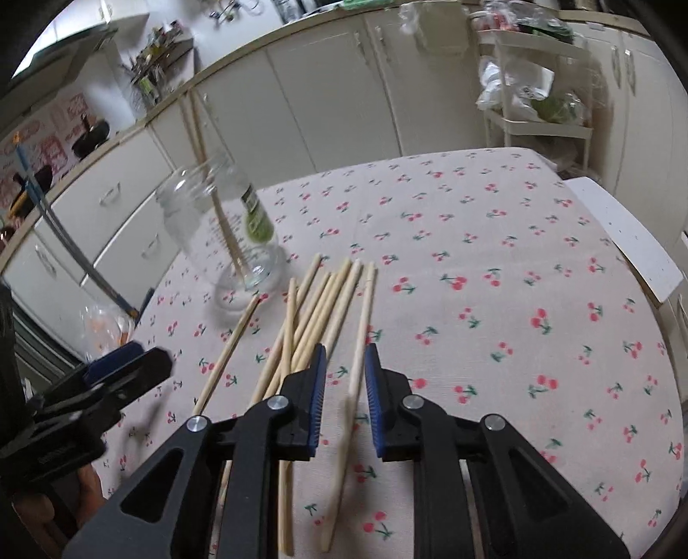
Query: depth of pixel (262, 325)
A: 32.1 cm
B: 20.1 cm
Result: B: 20.1 cm
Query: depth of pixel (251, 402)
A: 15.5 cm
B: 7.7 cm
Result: A: 15.5 cm
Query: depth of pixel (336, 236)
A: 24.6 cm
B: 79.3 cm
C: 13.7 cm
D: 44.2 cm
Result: A: 24.6 cm
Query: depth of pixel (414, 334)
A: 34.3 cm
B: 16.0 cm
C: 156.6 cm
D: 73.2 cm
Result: B: 16.0 cm
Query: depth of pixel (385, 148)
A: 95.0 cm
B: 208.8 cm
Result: A: 95.0 cm
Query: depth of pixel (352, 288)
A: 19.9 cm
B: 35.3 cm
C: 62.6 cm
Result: A: 19.9 cm
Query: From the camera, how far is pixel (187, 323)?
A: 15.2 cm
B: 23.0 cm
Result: B: 23.0 cm
